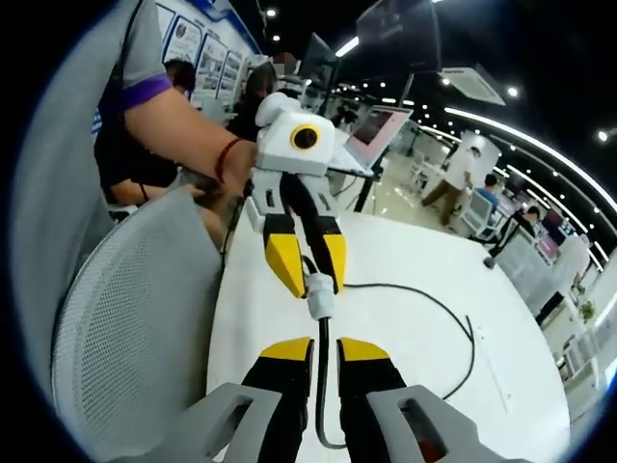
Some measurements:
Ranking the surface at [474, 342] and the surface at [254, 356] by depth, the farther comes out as the surface at [474, 342].
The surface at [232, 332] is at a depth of 26.0 cm.
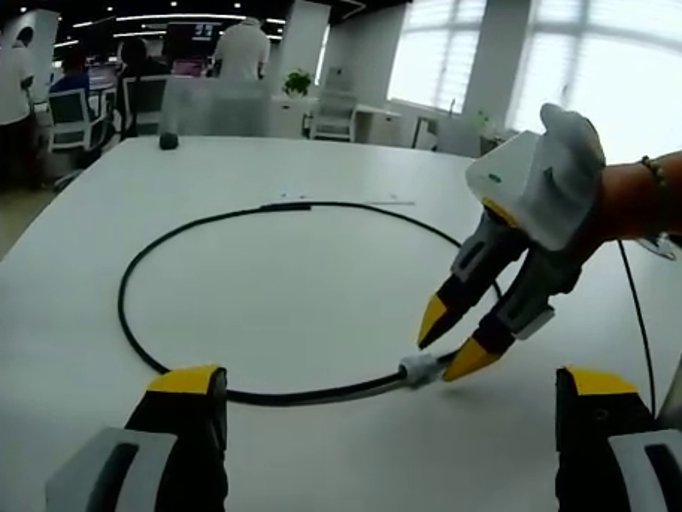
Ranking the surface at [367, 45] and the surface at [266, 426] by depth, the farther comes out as the surface at [367, 45].
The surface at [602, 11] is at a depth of 134.4 cm.
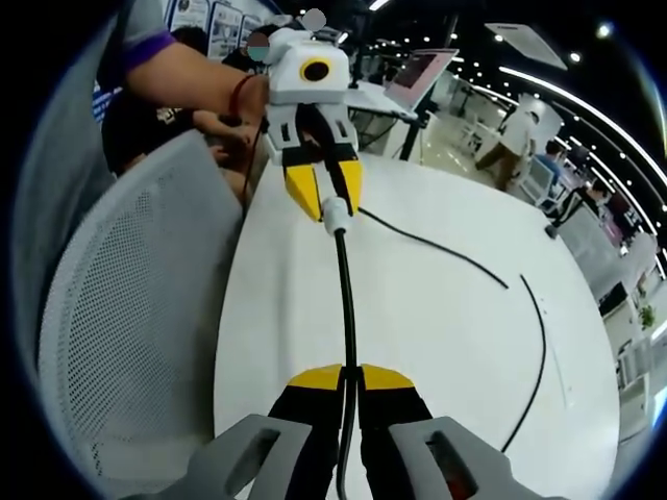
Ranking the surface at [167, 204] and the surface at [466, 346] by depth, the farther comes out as the surface at [466, 346].
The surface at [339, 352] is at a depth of 22.7 cm.
